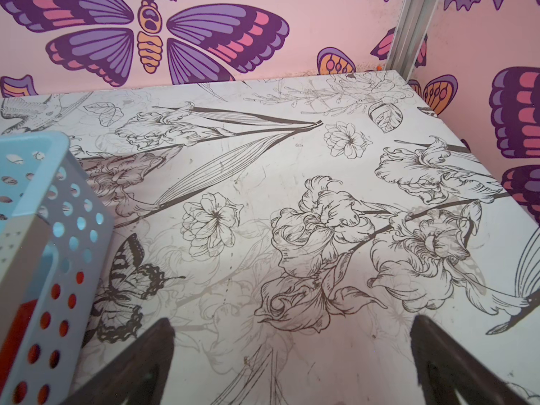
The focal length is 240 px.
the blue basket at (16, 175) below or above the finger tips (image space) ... above
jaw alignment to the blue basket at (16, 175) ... left by 19.1cm, then up by 2.4cm
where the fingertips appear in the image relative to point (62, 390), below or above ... above
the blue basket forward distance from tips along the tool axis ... 9.0cm
